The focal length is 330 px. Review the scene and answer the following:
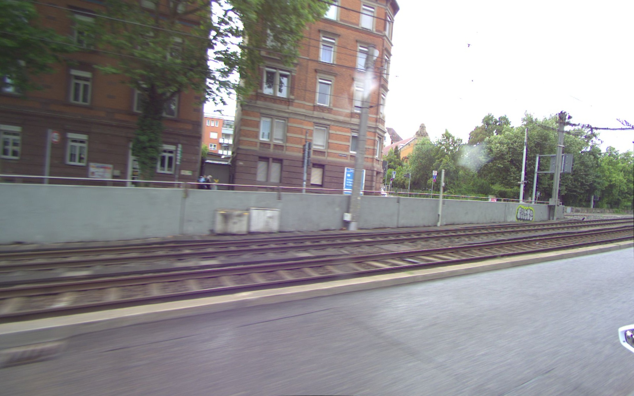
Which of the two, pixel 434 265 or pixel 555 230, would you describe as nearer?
pixel 434 265

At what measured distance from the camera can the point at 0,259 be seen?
745cm

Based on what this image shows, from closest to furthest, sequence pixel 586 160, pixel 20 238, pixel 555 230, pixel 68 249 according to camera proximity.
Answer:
1. pixel 68 249
2. pixel 20 238
3. pixel 555 230
4. pixel 586 160

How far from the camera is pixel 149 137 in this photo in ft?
58.3

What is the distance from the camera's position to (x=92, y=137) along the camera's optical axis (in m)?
21.1

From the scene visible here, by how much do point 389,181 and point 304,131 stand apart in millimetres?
42356

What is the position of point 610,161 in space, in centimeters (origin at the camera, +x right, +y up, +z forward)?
(5775, 750, 6452)

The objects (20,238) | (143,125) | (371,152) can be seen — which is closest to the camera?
(20,238)

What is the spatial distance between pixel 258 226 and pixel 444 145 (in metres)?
42.5

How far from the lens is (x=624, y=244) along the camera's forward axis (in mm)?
12184

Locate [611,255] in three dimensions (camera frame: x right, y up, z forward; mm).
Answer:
(8507, -1543, 9486)

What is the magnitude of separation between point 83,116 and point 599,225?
3264 cm

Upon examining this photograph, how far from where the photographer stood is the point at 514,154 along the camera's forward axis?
45.5 m

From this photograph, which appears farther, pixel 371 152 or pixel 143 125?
pixel 371 152

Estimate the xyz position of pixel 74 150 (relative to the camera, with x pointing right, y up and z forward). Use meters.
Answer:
(-15.89, 3.09, 21.08)

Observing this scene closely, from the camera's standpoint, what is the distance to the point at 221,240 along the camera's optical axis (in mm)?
10606

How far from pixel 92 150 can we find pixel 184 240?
15.8m

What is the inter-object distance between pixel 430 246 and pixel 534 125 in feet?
153

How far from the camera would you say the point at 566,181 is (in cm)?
5270

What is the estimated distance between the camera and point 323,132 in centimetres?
2670

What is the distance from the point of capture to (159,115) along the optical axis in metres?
18.0

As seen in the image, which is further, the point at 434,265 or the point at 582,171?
the point at 582,171

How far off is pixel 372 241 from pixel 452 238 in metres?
3.98
